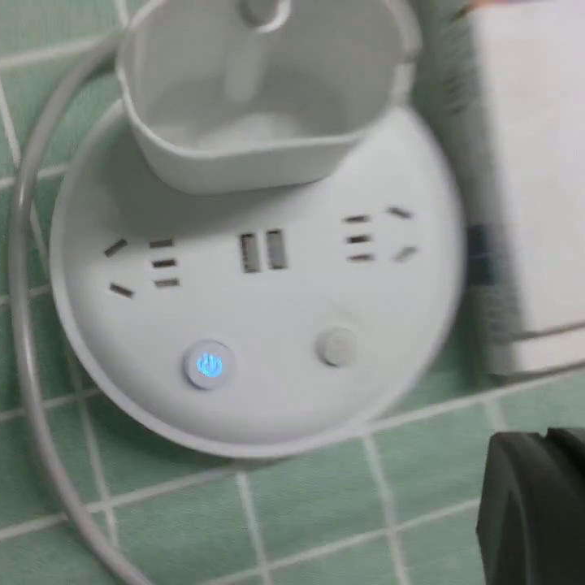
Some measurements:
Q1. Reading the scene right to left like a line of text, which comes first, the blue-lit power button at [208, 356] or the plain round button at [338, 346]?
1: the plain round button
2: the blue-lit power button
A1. 1

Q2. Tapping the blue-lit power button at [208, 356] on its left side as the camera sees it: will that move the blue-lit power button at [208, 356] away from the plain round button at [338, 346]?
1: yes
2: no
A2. 2

